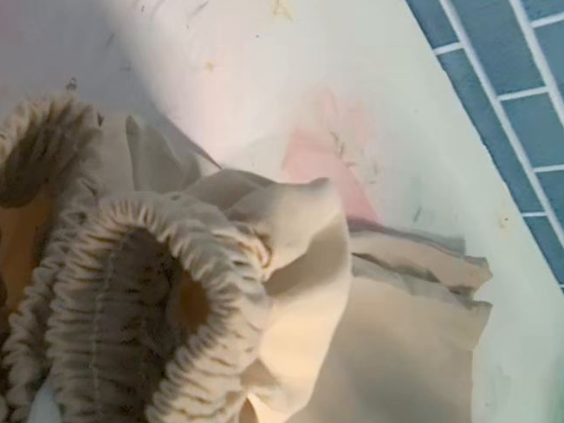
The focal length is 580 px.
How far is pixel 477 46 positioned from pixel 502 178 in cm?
15.4

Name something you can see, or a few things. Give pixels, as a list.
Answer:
- bunched waistband (139,315)

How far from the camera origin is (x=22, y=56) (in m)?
0.227

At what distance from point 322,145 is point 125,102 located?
170 mm

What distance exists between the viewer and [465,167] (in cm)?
59.6

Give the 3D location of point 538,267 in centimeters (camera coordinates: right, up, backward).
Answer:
(24.9, -5.8, -73.4)

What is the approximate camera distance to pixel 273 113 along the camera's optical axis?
370mm

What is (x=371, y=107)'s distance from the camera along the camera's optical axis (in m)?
0.467

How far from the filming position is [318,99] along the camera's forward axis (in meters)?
0.412

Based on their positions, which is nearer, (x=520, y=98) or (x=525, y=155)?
(x=520, y=98)

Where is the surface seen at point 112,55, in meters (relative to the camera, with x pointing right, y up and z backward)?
(-0.080, 0.068, -0.267)

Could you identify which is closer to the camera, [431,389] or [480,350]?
[431,389]

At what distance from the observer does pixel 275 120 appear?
1.215 feet

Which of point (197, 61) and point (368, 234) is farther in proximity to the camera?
point (368, 234)

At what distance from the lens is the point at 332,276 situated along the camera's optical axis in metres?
0.183

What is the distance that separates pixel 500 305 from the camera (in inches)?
25.32

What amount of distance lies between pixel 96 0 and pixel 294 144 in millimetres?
161

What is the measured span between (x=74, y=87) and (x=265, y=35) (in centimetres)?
15.1
